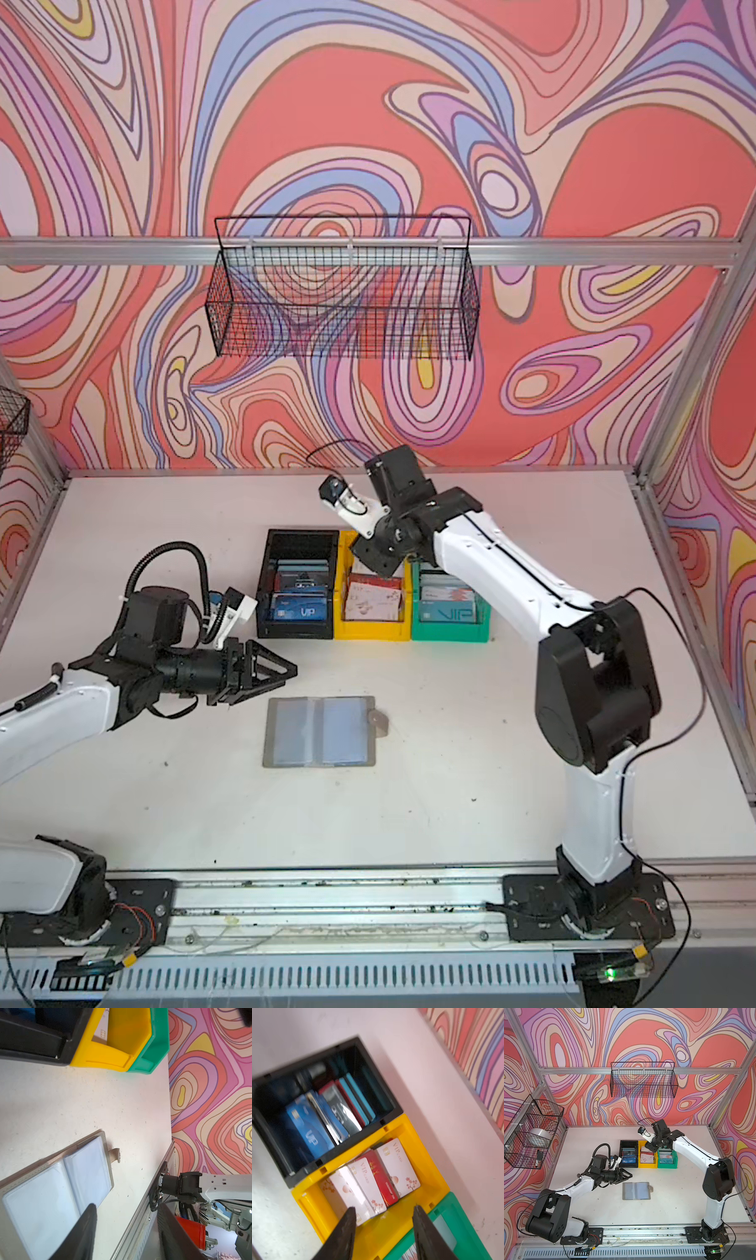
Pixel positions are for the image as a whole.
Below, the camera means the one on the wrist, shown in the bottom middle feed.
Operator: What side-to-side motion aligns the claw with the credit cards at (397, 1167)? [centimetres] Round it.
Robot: right by 2 centimetres
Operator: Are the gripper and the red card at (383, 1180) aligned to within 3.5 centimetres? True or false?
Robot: false
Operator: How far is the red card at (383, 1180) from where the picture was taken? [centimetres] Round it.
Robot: approx. 23 centimetres
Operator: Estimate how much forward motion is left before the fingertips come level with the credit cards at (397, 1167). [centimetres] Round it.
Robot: approx. 13 centimetres
